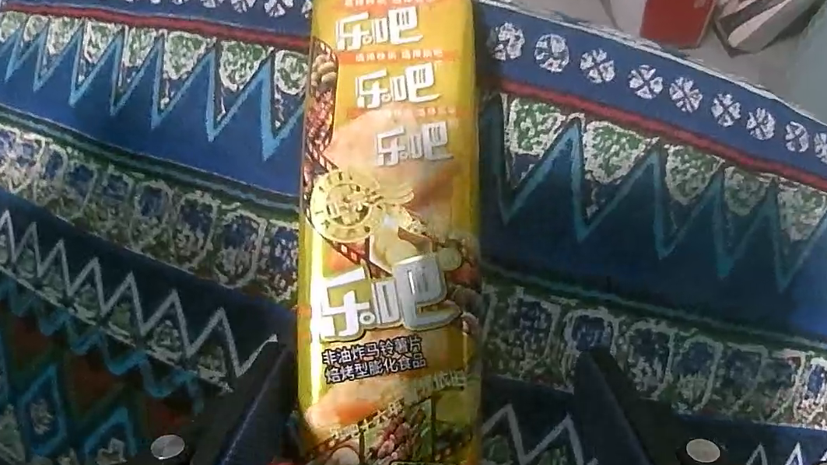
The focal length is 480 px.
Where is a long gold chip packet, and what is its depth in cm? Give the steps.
Pixel: (387, 229)
Endpoints: (299, 336), (478, 336)
Apparent size = 478 − 299 = 179 px
True size ≈ 3.9 cm
Distance from the camera = focal length × true size / apparent size = 480 × 3.9 / 179 = 10.5 cm
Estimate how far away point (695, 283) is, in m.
0.126
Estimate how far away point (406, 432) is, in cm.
9.6
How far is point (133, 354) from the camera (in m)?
0.132
